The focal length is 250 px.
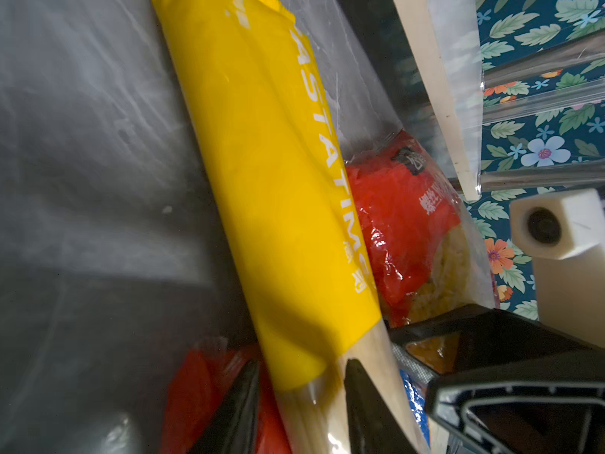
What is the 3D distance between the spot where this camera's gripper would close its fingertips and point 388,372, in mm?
43

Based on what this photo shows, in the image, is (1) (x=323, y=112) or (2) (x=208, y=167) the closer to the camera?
(2) (x=208, y=167)

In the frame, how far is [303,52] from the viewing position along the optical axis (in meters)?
0.119

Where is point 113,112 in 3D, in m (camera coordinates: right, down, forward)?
(-0.063, -0.036, 0.085)

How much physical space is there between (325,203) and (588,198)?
132 mm

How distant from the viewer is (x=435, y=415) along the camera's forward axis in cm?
10.7

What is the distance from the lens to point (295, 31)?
11.8 cm

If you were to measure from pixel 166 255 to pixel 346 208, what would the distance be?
7.7 centimetres

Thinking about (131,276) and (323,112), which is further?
(323,112)

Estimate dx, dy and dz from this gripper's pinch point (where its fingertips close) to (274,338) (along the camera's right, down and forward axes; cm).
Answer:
(-1.1, -1.2, 0.2)

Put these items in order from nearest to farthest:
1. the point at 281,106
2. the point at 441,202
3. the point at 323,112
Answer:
the point at 281,106
the point at 323,112
the point at 441,202

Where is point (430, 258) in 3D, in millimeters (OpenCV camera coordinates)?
(90, 21, 178)

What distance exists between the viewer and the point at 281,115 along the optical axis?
99 millimetres

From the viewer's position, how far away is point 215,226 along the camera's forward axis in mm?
114

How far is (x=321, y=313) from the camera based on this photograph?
96mm

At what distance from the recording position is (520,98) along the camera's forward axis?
0.661 meters

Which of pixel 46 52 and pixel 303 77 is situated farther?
pixel 303 77

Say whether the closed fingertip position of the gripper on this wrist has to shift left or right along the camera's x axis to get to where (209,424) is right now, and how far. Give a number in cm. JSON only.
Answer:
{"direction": "left", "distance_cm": 2.3}

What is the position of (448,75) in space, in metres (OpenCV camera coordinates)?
(0.110, -0.107, 0.190)

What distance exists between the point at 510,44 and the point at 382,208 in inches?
24.40

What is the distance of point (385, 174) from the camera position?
175 millimetres

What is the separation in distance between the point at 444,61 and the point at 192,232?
197 millimetres

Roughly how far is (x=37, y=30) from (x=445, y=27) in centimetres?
22.2

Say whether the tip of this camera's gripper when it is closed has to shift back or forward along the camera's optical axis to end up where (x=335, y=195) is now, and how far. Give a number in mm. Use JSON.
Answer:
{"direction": "forward", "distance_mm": 19}

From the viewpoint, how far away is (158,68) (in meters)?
0.096

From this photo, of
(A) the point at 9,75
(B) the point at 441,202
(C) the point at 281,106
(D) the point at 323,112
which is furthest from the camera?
(B) the point at 441,202

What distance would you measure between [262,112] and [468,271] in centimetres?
19.0
